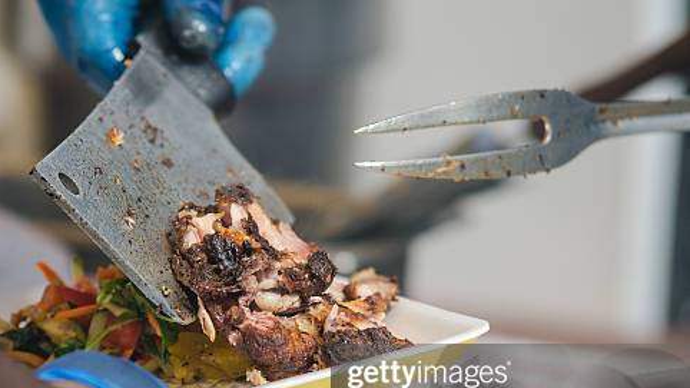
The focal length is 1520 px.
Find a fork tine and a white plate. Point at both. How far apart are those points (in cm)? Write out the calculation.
Fork tine: pixel (470, 112), depth ≈ 81.9 cm
White plate: pixel (319, 382), depth ≈ 77.6 cm
Difference in the image plane ≈ 16.5 cm
Depth difference = 81.9 - 77.6 = 4.3 cm
Straight-line distance = √(difference in the image plane² + depth difference²) = √(16.5² + 4.3²) = 17.1 cm
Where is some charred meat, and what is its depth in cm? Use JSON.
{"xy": [275, 288], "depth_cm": 82.8}
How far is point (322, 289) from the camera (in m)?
0.842
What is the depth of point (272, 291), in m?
0.828
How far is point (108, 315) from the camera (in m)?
0.866
